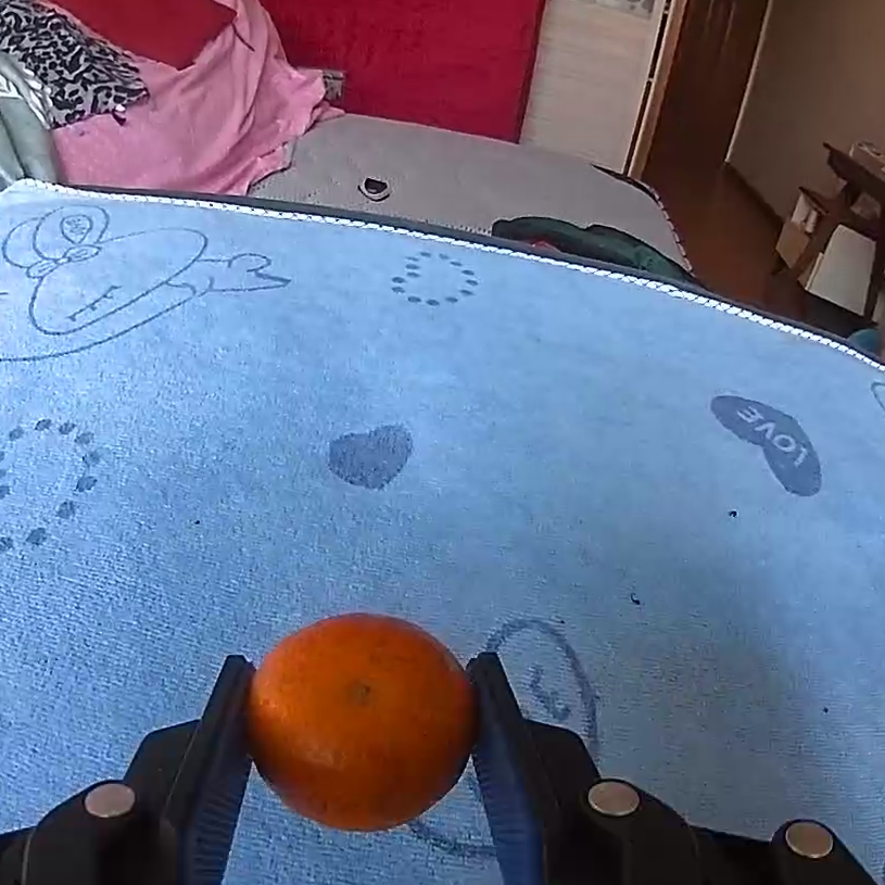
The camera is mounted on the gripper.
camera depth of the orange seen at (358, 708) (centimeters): 10
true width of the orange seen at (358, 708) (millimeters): 37
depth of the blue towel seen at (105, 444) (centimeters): 25
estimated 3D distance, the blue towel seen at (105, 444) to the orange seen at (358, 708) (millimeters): 186
